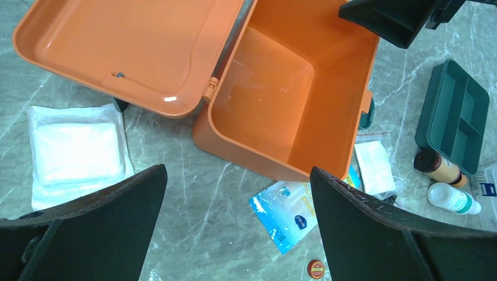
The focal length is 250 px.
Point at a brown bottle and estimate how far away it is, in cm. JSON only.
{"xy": [432, 164], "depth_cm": 44.9}
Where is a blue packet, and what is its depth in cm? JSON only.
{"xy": [282, 205], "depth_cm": 36.0}
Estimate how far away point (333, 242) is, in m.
0.11
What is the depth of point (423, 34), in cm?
54.8
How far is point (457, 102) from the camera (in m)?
0.54
